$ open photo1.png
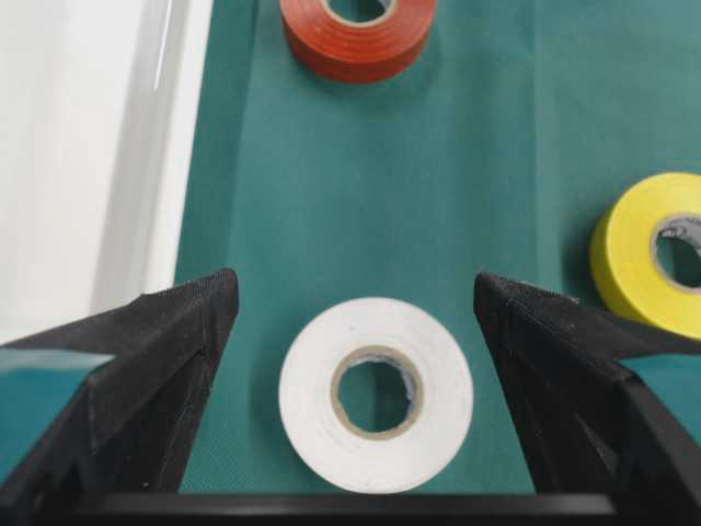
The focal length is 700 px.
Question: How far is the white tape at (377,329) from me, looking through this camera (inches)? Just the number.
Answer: 11.0

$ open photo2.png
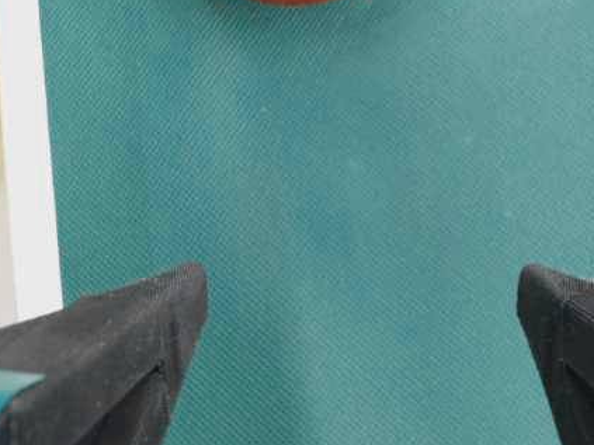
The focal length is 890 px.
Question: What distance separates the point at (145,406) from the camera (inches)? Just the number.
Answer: 5.5

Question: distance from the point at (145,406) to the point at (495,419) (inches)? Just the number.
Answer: 4.6

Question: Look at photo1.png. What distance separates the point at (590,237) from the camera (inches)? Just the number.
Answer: 12.6

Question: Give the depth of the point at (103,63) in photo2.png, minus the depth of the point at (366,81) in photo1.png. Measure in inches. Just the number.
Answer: -3.1

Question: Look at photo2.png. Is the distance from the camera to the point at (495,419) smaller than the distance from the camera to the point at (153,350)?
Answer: No.

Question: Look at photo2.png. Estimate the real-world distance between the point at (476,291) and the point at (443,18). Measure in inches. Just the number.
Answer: 3.0

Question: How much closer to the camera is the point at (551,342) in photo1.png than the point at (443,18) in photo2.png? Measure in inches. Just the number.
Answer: 5.1

